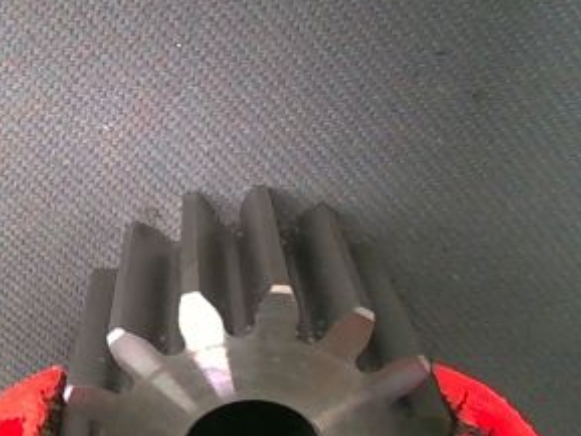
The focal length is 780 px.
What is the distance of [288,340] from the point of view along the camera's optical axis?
0.075 m

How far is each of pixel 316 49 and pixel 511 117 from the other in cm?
2.5

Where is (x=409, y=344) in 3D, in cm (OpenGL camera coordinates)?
(1.2, -1.3, -8.1)

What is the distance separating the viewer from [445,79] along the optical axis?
0.092m

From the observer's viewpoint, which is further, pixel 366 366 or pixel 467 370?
pixel 467 370

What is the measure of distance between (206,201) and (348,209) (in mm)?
18

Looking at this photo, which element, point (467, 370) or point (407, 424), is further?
point (467, 370)

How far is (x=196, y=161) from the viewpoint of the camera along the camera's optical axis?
0.301 ft

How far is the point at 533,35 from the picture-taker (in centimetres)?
9.1

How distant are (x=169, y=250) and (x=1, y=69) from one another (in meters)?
0.029

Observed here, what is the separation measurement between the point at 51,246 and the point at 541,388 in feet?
0.228

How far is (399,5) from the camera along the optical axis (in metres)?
0.087

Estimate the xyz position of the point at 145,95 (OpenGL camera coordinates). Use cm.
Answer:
(-1.7, 1.4, -8.8)

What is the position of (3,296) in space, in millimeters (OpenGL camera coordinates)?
(-37, -10, -96)

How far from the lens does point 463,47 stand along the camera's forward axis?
0.297ft

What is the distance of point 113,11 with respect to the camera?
0.083 meters

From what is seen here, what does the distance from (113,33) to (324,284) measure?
3.6 cm

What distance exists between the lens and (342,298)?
3.07 inches

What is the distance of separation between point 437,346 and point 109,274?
45 millimetres

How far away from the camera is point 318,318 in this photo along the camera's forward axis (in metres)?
0.079
